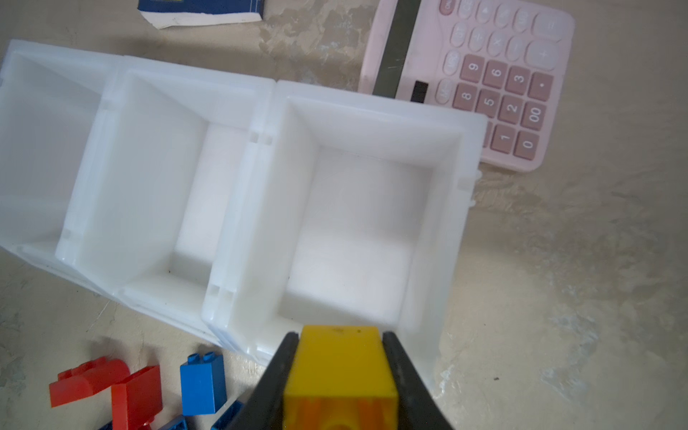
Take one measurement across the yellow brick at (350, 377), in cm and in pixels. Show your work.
True size: about 2.9 cm
Edge pixels: (288, 377), (392, 377)
Size in pixels = 392 - 288 = 104 px
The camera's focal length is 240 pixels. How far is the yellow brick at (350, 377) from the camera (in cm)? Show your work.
Distance from the camera = focal length * true size / size in pixels = 240 * 2.9 / 104 = 6.7 cm
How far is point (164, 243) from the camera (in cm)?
22.0
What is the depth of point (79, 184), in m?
0.166
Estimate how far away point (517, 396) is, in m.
0.177
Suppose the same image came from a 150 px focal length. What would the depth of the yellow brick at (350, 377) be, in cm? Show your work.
Distance from the camera = focal length * true size / size in pixels = 150 * 2.9 / 104 = 4.2 cm
